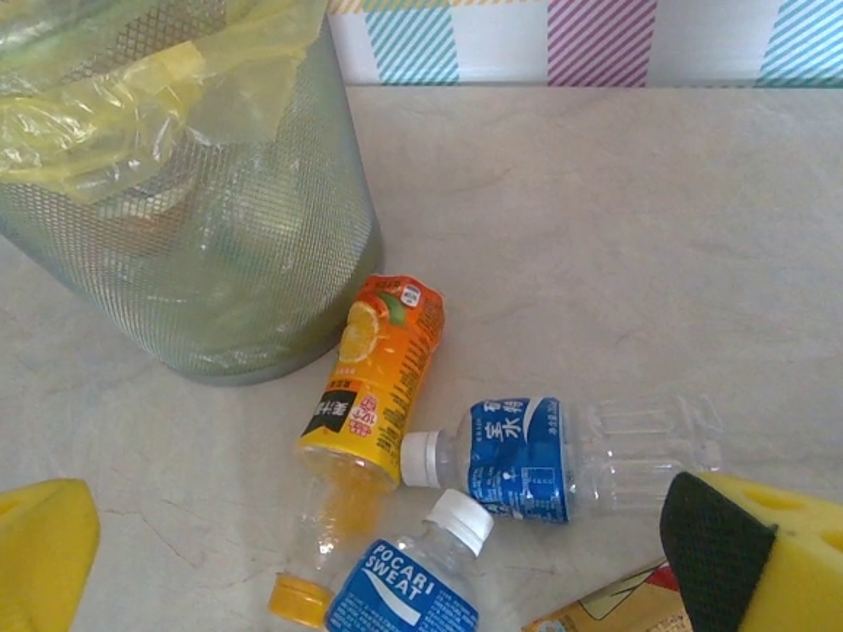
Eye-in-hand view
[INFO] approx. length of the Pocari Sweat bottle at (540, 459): 15.5 cm.
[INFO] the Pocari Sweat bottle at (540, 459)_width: 5.9 cm.
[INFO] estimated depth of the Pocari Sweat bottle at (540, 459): 27.8 cm.
